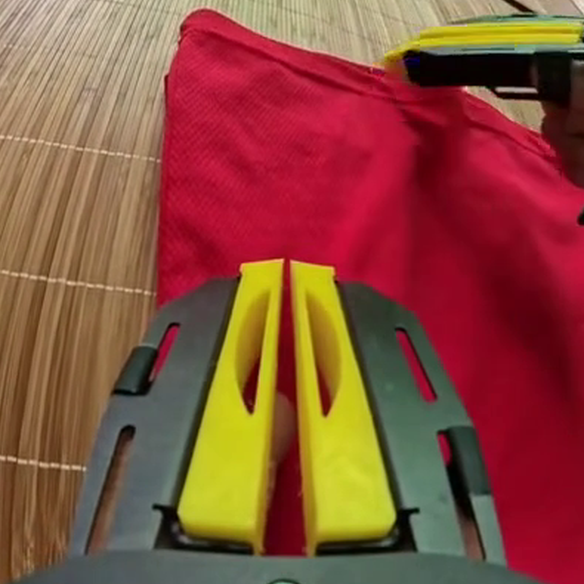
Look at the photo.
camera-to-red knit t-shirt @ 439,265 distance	30 cm.
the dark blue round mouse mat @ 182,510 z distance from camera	No dark blue round mouse mat in this image.
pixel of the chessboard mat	Chessboard mat not found.
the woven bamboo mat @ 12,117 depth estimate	23 cm.
